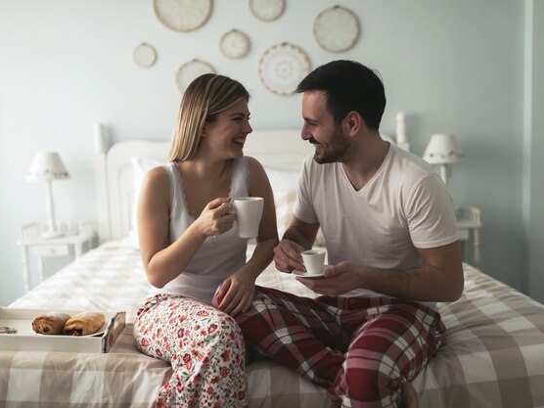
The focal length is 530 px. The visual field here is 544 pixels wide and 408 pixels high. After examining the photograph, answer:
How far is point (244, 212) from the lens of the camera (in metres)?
1.30

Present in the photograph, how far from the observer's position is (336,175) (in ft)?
5.09

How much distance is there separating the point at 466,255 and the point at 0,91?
9.91 feet

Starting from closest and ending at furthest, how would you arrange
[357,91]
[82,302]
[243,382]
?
[243,382] < [357,91] < [82,302]

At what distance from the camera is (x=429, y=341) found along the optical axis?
132cm

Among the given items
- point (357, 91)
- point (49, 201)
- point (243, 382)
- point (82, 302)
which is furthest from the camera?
point (49, 201)

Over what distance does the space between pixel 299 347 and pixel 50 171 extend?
2189 millimetres

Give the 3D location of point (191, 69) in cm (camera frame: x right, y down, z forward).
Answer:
(-49, -81, 319)

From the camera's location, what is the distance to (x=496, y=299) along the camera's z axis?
1.77 m

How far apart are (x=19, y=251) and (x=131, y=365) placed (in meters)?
2.42

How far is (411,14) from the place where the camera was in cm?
318

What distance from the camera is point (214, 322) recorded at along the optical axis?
1.19 meters

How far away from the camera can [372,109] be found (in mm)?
1491

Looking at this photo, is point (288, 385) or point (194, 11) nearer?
point (288, 385)

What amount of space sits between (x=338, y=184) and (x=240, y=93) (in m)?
0.38

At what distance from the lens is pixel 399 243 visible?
1.46 meters

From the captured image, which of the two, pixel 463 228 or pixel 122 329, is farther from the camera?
pixel 463 228

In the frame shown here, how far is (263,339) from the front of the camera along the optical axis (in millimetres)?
1278

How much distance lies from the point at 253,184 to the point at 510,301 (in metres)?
0.91

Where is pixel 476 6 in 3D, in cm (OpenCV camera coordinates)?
(121, -117, 316)

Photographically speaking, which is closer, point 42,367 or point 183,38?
point 42,367

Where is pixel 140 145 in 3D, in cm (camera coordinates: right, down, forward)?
(-79, -35, 317)

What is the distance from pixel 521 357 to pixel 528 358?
2 cm
